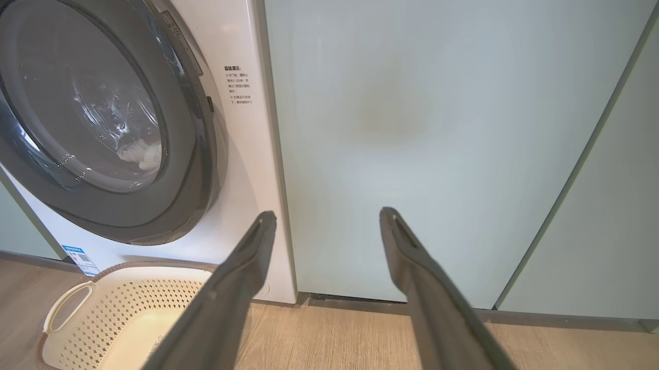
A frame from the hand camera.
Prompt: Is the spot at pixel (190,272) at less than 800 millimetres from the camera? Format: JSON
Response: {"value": true}

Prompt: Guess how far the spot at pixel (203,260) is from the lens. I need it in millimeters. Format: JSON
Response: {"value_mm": 540}

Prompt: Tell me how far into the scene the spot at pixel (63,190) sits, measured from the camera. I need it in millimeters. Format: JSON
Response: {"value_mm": 450}

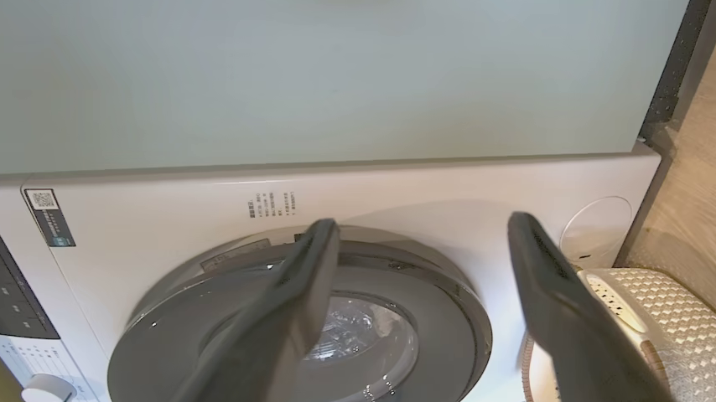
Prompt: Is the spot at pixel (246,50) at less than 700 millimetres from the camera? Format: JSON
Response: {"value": true}

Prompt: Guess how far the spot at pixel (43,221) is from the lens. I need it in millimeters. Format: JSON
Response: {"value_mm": 407}

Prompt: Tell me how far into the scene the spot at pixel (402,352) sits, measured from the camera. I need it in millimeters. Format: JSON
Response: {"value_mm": 640}

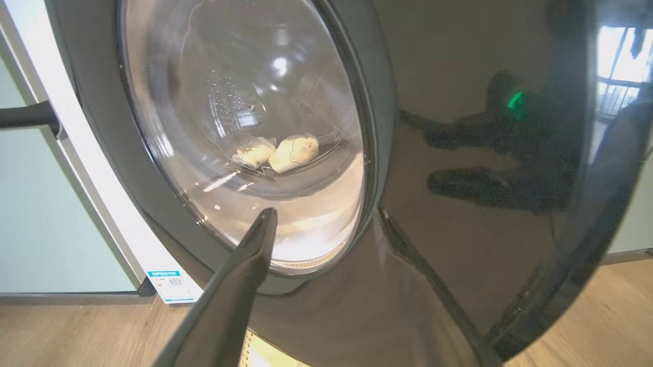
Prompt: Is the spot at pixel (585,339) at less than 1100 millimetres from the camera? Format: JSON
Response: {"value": true}

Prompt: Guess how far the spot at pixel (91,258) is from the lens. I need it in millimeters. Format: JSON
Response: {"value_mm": 484}

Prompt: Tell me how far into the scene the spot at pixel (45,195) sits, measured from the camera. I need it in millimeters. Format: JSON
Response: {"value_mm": 395}

